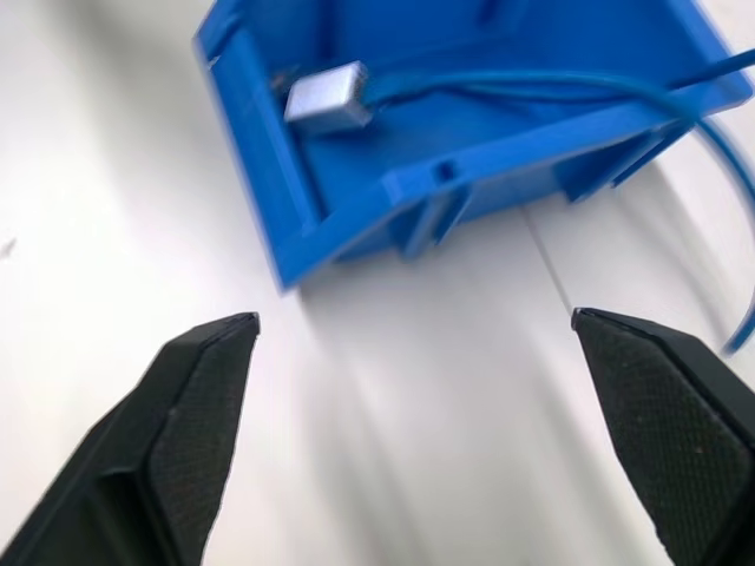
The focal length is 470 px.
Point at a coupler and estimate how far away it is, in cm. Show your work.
Location: (330, 100)
Opposite edges: (322, 71), (330, 133)
Size in the image = √((330 − 322)² + (133 − 71)²) = 63 px
Real size ≈ 2.7 cm
Distance = focal length × real size / size in the image = 470 × 2.7 / 63 = 20.1 cm
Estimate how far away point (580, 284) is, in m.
0.226
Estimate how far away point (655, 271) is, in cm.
23.5
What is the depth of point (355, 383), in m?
0.195
